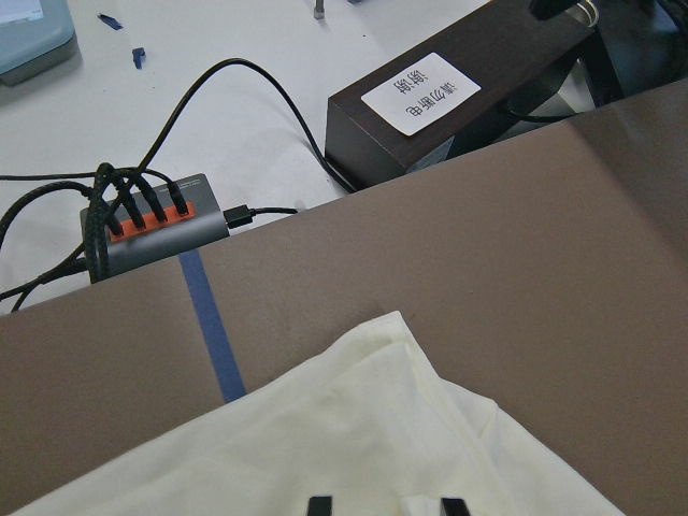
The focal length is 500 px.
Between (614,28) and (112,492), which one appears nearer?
(112,492)

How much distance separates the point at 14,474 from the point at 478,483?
191 mm

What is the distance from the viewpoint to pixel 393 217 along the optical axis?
27.4 centimetres

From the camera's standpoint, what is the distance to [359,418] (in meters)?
0.201

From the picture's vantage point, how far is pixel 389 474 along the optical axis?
195mm

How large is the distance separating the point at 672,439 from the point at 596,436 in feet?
0.121

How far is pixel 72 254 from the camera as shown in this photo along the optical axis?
316mm

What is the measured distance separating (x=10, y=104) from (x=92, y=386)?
32.4 cm

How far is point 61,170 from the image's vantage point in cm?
39.5

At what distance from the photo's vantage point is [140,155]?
0.407 m

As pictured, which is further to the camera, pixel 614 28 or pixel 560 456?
pixel 614 28

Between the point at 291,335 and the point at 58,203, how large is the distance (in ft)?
0.833

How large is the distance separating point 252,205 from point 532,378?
0.245 m

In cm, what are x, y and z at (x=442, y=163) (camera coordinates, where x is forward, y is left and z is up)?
(29.3, -5.7, 5.5)

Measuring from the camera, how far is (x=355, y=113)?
35.4 cm

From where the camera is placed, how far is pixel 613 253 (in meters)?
0.274

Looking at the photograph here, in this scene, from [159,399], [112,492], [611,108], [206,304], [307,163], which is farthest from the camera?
[307,163]

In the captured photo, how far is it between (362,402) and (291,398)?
0.030 meters

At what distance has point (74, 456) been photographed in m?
0.208

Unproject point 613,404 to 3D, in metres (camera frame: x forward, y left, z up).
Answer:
(0.235, -0.127, -0.070)

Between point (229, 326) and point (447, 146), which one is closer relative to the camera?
point (229, 326)

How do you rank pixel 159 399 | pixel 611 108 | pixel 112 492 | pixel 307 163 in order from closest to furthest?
pixel 112 492
pixel 159 399
pixel 611 108
pixel 307 163

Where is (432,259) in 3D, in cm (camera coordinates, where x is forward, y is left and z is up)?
(26.4, -4.6, -0.2)
